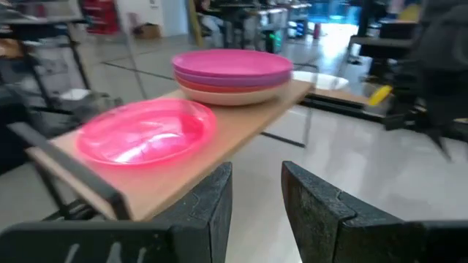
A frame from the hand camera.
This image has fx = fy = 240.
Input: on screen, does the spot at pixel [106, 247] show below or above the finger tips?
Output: Below.
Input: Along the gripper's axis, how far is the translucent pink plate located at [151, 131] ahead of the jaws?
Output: 7.6 in.
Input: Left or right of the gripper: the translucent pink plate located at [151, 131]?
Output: Left.
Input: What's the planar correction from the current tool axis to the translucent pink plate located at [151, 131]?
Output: 4.7 in to the left / 1.8 in down.
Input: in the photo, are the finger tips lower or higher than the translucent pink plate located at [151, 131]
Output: Lower.
